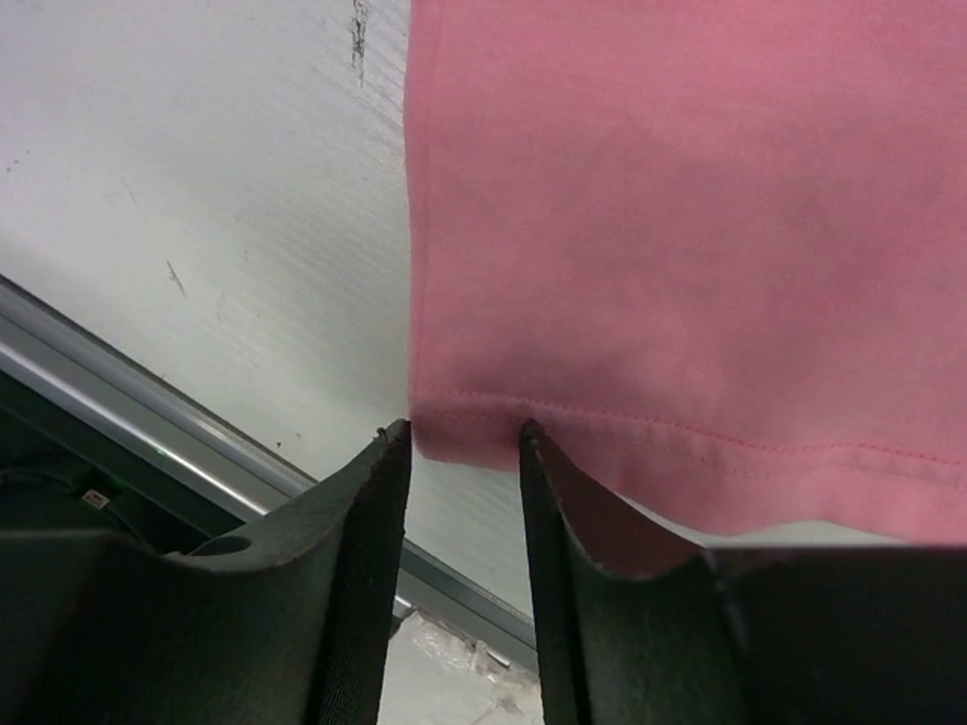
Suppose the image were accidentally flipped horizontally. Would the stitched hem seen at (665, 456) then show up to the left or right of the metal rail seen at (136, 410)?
left

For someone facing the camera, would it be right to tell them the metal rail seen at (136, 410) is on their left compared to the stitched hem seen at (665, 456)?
no

